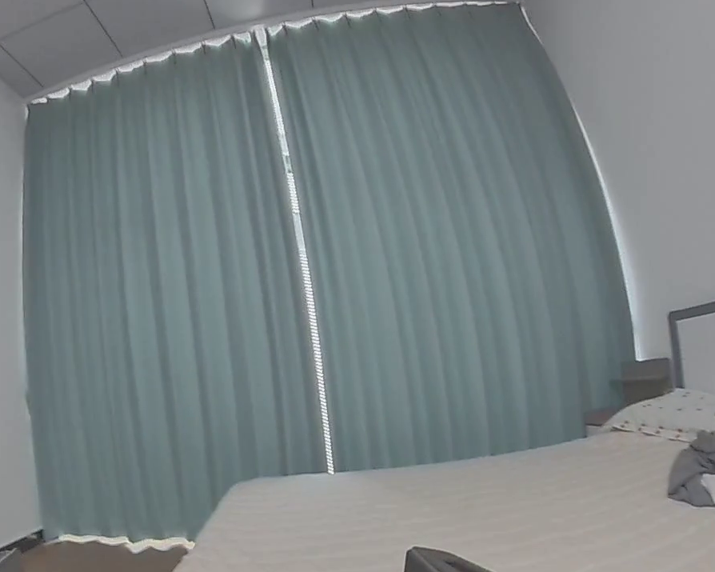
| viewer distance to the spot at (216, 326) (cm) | 196 |
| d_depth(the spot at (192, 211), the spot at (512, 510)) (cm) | 113 |
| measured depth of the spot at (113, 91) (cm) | 224 |
